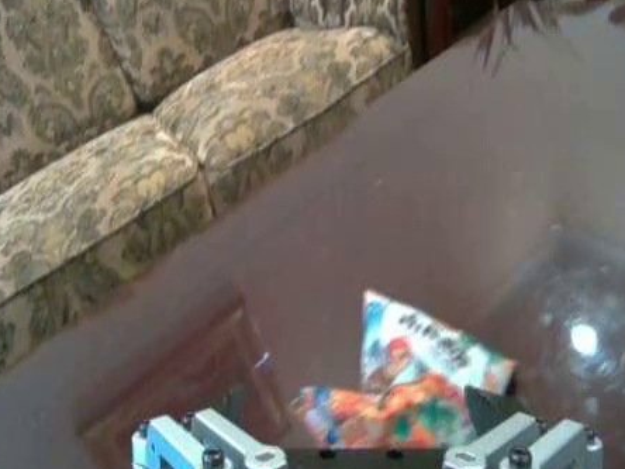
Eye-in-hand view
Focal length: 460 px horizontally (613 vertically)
> Report the depth value at the spot at pixel <66, 75>. Tell me briefly.
The spot at pixel <66, 75> sits about 126.7cm away.
> Guess how far the spot at pixel <603, 188> is from the lens. Tell me briefly.
It's 34.5cm away.
> Tell me how far into the scene the spot at pixel <58, 396> sits, measured from the camera. Tell me briefly.
I'd estimate 41.7cm.
> How far away does the spot at pixel <255, 334> sit from the point where this was shot? Tell me briefly.
Looks like 37.8cm.
> Can you tell how far the spot at pixel <470, 86> is from the camera? Tell me briefly.
Looks like 57.1cm.
